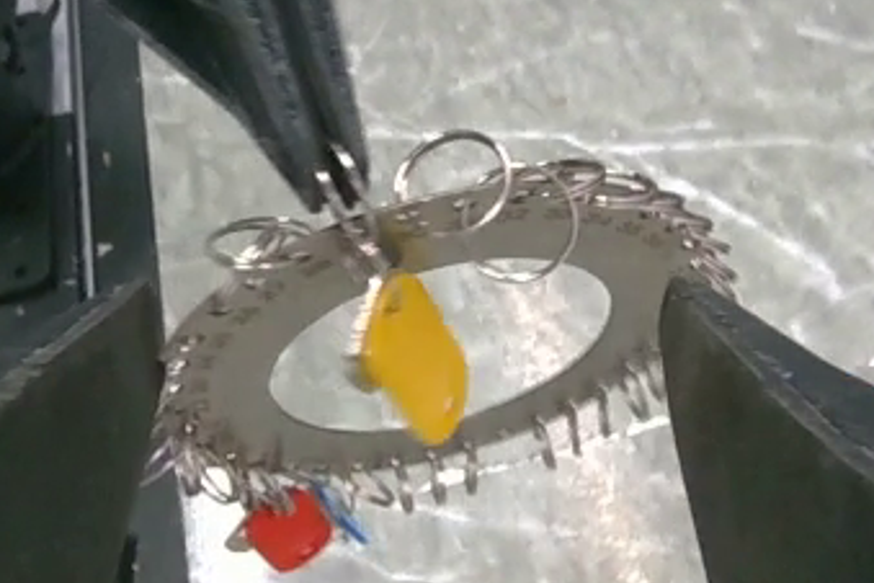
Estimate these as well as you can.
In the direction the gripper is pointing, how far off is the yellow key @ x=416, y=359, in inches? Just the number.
0.8
